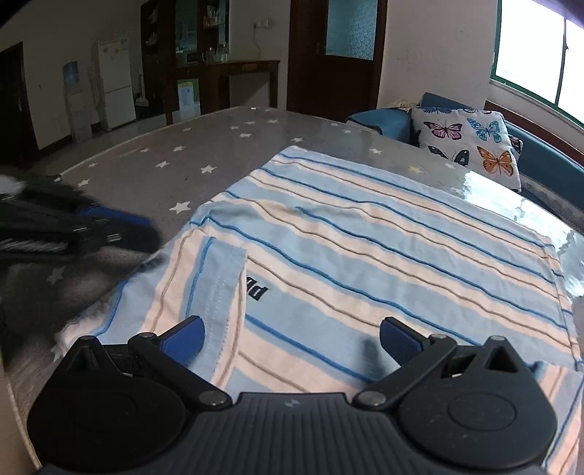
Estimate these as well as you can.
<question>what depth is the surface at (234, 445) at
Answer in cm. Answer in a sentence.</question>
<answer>From the lens, the surface at (234, 445) is about 3.9 centimetres away.</answer>
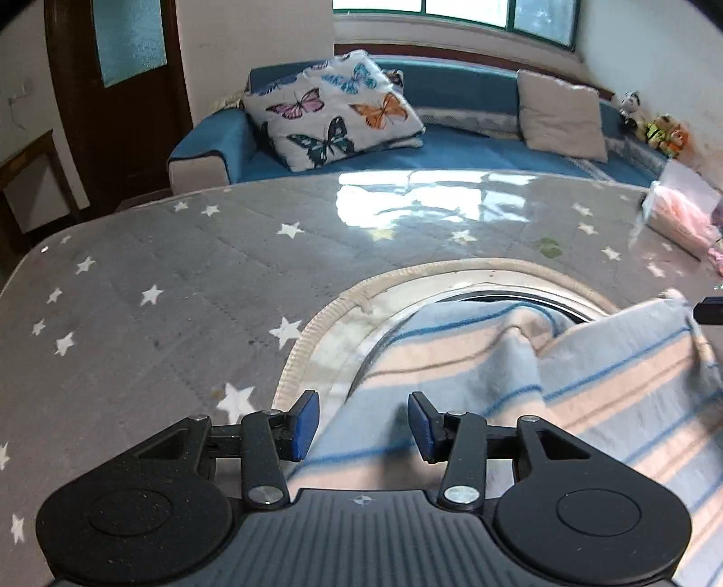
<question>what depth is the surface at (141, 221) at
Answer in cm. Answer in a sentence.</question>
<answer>From the lens, the surface at (141, 221) is about 33.3 centimetres away.</answer>
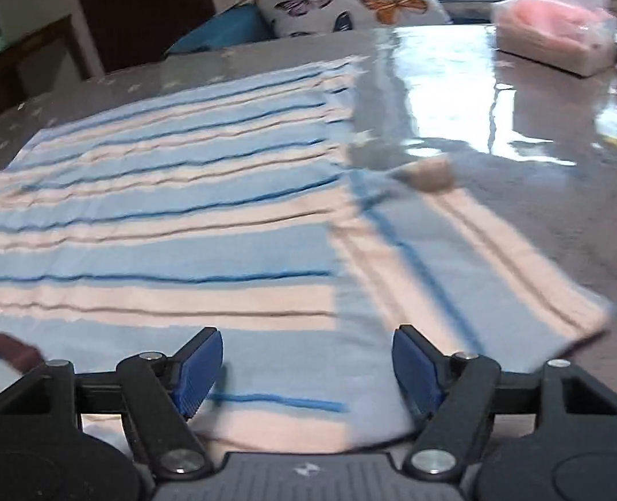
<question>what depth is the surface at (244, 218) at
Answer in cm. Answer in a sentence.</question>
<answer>From the lens, the surface at (244, 218) is about 25.0 centimetres away.</answer>
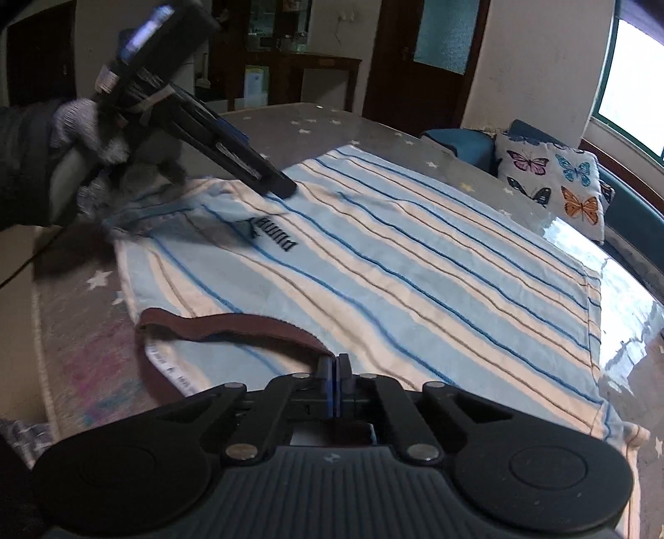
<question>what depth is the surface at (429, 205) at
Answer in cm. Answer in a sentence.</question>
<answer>From the lens, the surface at (429, 205) is about 35.9 centimetres away.</answer>
